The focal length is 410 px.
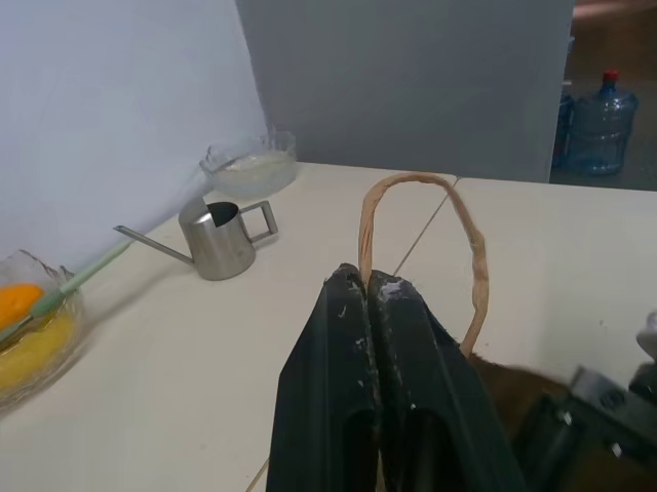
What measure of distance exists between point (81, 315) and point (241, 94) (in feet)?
1.890

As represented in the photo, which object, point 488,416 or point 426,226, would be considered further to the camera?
point 426,226

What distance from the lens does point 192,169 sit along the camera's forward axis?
77.5 cm

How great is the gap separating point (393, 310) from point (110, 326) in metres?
0.467

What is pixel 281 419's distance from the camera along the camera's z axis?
6.0 centimetres

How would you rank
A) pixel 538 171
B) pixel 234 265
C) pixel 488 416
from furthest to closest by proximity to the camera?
pixel 538 171 > pixel 234 265 > pixel 488 416

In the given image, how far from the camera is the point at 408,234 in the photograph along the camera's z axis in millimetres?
513

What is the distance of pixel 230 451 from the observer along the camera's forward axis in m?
0.307

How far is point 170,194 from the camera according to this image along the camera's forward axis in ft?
2.429

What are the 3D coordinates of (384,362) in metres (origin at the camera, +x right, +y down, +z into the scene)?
(0.010, 0.018, 0.066)

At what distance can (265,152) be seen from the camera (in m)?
0.843

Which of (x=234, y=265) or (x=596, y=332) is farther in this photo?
(x=234, y=265)

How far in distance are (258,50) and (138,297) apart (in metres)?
0.597

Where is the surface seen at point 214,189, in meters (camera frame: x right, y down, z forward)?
(-0.214, -0.118, 0.781)

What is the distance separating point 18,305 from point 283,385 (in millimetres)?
483

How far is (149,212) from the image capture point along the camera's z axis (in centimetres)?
70.9

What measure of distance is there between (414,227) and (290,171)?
311 mm

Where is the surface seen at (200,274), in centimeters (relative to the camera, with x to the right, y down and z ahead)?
(-15.7, 3.1, 51.2)

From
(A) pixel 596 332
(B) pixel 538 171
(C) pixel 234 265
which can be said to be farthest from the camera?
(B) pixel 538 171

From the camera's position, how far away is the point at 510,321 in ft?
1.189

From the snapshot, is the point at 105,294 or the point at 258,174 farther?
the point at 258,174

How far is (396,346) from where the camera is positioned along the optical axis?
65 mm

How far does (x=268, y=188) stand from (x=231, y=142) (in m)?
0.196
